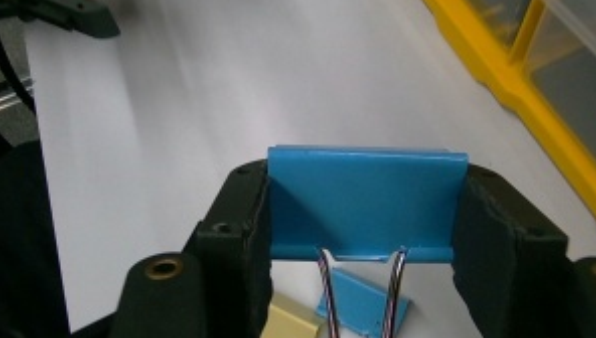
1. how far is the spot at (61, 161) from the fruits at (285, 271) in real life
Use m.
No fruits in view.
2. Locate the big blue binder clip with one point.
(367, 200)
